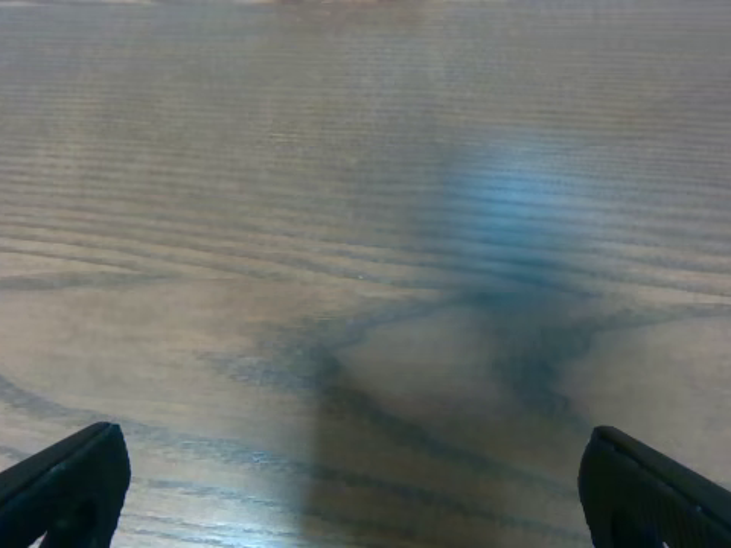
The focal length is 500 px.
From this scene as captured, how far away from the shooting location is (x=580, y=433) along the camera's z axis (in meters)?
0.187

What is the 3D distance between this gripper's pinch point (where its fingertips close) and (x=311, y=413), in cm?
10.5

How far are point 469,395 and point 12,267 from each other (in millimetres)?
220

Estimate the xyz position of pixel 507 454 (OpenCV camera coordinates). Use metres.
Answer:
(0.053, 0.068, 0.186)

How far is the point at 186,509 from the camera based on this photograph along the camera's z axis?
18.5cm

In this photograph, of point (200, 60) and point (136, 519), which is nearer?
point (136, 519)

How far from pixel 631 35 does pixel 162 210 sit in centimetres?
26.0

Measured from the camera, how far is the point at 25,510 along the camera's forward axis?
6.6 centimetres

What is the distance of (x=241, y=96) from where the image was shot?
265mm

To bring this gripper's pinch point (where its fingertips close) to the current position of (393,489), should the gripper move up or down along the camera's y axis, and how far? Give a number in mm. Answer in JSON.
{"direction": "down", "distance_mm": 46}

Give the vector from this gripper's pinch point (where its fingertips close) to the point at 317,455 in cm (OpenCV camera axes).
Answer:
(-1.5, 3.6, 9.5)

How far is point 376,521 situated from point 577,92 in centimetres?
22.1

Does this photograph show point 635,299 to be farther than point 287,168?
No

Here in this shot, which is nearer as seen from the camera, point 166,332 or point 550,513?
point 550,513

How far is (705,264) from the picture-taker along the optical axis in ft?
0.692

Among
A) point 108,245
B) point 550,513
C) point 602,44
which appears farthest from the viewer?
point 602,44

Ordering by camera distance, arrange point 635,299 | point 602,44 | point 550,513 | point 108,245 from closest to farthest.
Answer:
point 550,513
point 635,299
point 108,245
point 602,44

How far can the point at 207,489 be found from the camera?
0.187 meters

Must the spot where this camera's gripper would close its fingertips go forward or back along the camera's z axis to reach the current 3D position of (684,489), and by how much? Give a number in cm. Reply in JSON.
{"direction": "back", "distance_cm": 2.6}

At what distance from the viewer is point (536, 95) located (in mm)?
252

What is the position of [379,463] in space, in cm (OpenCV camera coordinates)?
(0.5, 7.2, 18.7)

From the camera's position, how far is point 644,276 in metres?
0.211

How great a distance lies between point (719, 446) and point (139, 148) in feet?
0.949

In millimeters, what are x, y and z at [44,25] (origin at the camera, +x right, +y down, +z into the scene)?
(-201, -156, 300)

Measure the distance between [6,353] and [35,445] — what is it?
4.6 cm

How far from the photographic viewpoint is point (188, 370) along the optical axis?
0.206 m

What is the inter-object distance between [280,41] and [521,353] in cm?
21.3
